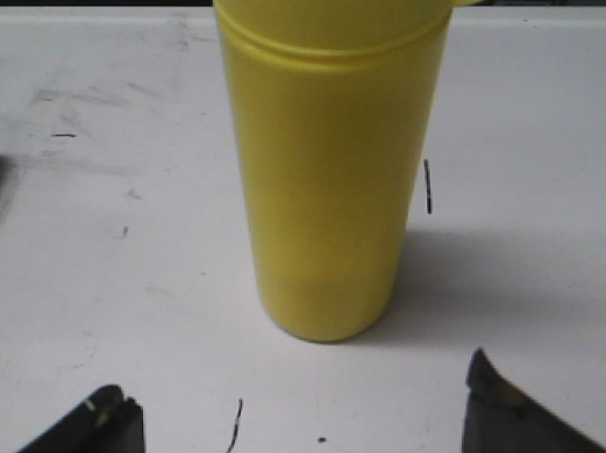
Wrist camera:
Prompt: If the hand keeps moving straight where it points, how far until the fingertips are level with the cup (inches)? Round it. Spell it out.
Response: Two inches

